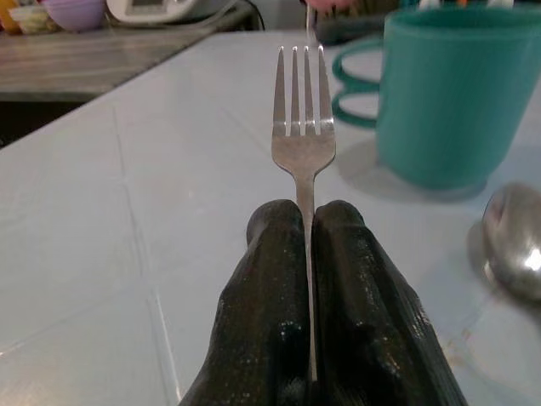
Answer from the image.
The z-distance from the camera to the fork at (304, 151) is 12.1 cm.
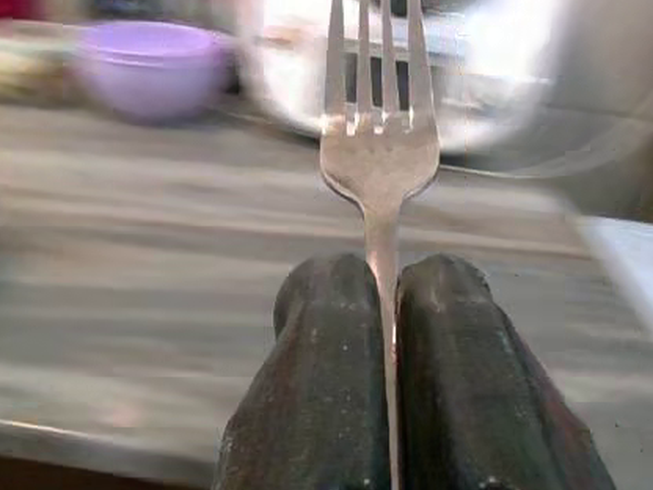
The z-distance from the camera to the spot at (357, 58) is 14.3 cm.
